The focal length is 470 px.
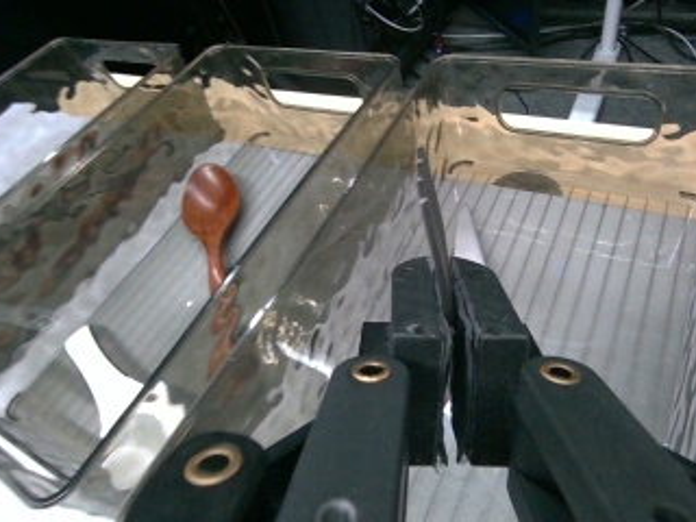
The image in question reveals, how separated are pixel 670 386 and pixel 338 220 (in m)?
0.161

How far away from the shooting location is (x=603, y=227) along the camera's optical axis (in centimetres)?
24.8

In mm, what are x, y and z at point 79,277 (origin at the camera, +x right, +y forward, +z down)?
(-165, 308, 10)

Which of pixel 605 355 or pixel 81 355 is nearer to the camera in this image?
pixel 605 355

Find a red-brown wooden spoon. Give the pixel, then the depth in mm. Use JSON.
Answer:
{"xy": [212, 214], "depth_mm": 323}

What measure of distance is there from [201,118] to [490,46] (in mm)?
1445

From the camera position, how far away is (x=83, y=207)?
297 mm

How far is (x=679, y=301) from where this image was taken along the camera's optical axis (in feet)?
0.691

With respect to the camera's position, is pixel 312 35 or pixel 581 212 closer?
pixel 581 212

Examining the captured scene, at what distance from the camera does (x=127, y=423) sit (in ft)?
0.558

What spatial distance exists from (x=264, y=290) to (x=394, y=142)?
0.325 ft

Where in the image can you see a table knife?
(433, 222)

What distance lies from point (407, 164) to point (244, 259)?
0.355ft

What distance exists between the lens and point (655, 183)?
0.245 meters

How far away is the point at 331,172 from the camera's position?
0.239 m

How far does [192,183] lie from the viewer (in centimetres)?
33.6

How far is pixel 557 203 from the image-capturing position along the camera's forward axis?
0.873ft

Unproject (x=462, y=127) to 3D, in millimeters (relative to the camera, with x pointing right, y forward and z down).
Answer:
(71, 286, -82)

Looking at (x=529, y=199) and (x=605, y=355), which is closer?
(x=605, y=355)
